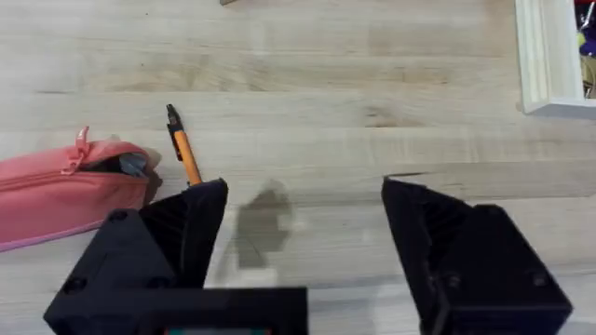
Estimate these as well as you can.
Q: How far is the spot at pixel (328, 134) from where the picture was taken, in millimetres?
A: about 399 mm
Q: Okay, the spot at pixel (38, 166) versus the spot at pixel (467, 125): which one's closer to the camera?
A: the spot at pixel (38, 166)
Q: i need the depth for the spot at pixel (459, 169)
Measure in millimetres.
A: about 409 mm
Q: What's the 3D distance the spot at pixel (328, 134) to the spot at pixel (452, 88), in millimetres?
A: about 170 mm
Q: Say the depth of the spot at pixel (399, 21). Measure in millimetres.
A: about 434 mm
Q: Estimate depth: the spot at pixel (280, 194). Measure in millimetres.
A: about 382 mm
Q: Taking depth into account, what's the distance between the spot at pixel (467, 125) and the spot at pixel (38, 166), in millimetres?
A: about 449 mm
